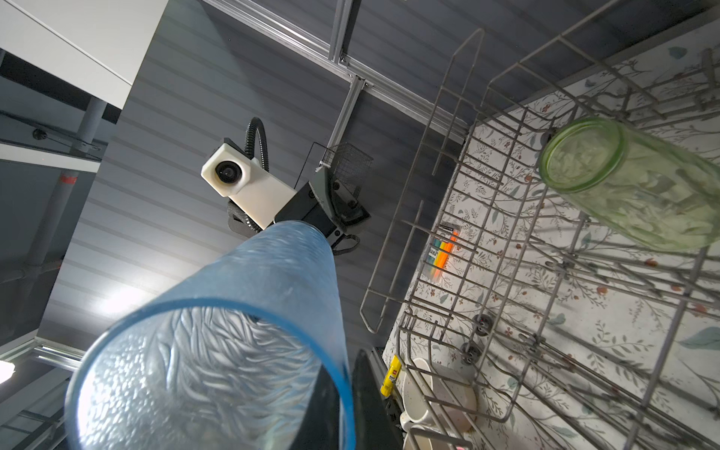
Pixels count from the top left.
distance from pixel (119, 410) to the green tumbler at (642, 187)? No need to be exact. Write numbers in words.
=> Thirty-two centimetres.
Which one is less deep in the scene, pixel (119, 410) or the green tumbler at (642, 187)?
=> Pixel (119, 410).
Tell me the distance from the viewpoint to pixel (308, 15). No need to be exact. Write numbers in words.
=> Sixty-six centimetres.
